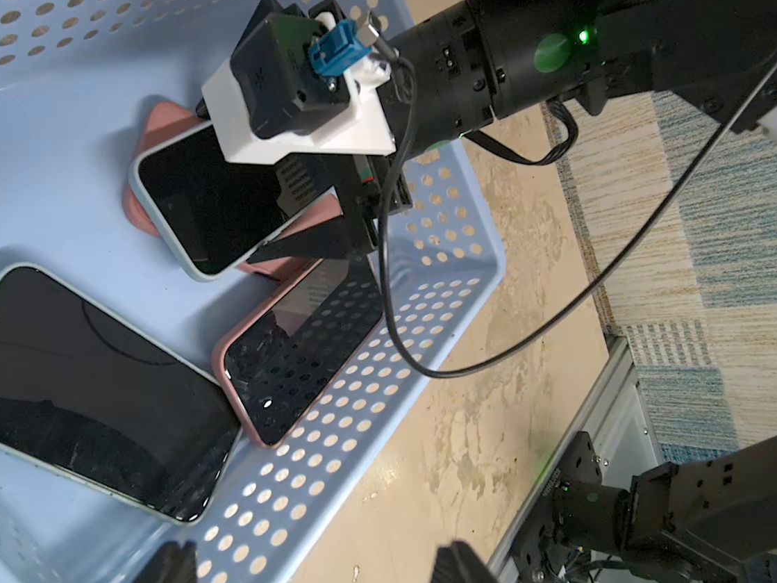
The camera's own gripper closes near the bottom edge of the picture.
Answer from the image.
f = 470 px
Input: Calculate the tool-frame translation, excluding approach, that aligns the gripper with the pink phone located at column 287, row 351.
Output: Left 2.1 centimetres, down 7.0 centimetres.
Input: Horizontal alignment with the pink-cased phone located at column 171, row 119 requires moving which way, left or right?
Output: Left.
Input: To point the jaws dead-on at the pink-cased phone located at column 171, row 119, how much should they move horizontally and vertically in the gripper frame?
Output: Left 8.6 centimetres, up 5.3 centimetres.
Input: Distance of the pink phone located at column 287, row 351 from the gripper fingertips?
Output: 19.7 centimetres.
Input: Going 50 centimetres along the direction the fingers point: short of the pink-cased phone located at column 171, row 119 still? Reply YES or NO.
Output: NO.
